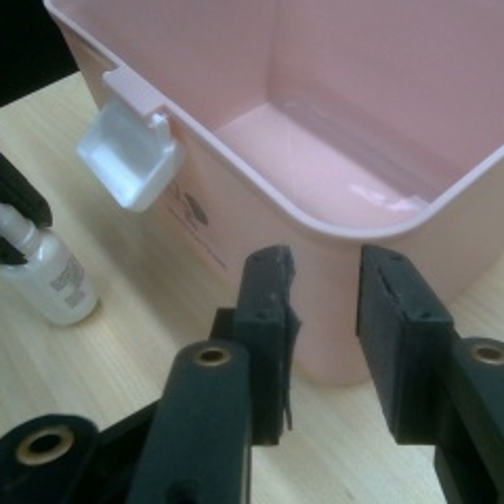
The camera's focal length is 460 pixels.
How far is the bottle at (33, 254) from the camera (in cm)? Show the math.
Physical size ≈ 3.0 cm
Endpoints: (8, 280), (56, 233)
Apparent size = √((56 − 8)² + (280 − 233)²) = 67 px
Depth = focal length × physical size ÷ apparent size = 460 × 3.0 ÷ 67 = 20.6 cm
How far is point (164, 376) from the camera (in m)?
0.232
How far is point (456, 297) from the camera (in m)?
0.244
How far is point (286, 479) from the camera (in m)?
0.200
